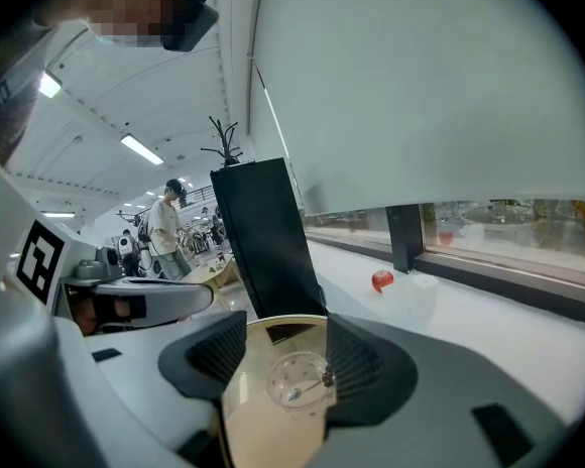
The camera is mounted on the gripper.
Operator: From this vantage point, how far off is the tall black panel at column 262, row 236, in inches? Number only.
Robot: 30.8
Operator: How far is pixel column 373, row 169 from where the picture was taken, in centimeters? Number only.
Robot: 51.3
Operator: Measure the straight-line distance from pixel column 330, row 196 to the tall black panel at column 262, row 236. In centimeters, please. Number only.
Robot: 44.9
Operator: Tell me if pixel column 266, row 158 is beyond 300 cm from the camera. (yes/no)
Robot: no
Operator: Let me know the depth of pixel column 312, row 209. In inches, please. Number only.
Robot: 46.1
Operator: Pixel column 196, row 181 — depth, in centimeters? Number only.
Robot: 398.0
